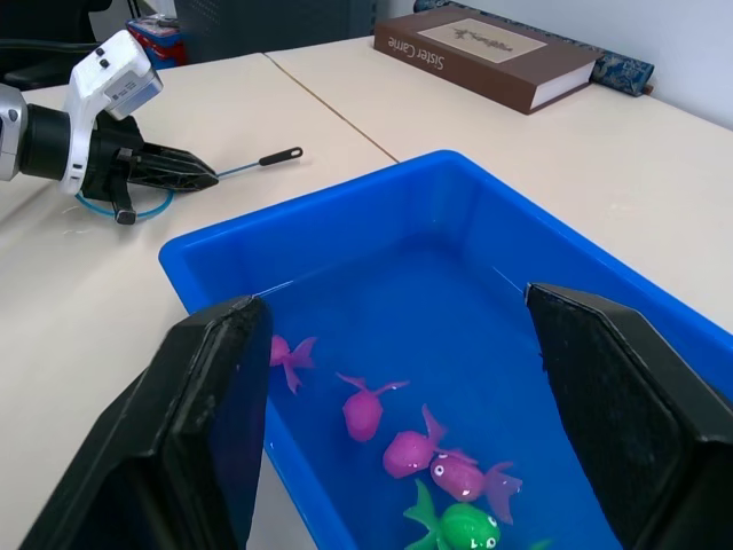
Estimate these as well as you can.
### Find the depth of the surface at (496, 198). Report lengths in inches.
11.4 inches

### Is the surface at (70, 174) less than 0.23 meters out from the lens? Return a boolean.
False

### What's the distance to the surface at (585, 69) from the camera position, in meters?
0.630 meters

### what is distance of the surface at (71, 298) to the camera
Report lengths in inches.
12.2 inches

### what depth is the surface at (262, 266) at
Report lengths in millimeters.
270 millimeters

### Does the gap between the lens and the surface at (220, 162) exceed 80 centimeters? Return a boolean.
False

